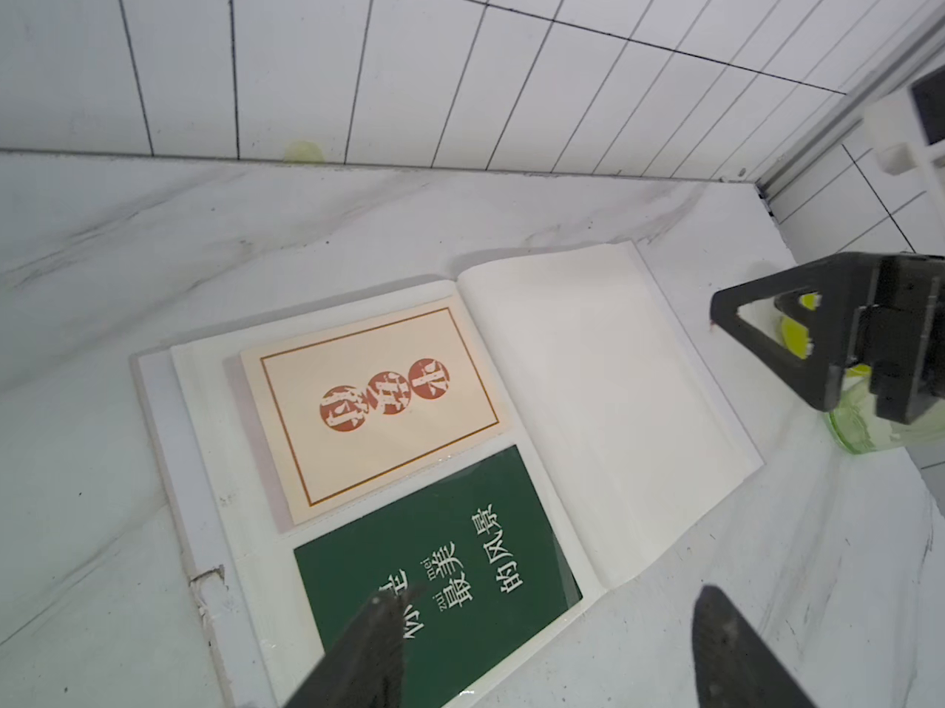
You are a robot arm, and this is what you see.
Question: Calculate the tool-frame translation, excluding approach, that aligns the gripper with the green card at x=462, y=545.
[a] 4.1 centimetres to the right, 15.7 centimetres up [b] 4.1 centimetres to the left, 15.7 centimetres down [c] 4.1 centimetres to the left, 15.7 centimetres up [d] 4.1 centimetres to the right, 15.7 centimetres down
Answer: [b] 4.1 centimetres to the left, 15.7 centimetres down

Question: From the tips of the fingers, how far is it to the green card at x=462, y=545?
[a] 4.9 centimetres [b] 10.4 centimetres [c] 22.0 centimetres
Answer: [c] 22.0 centimetres

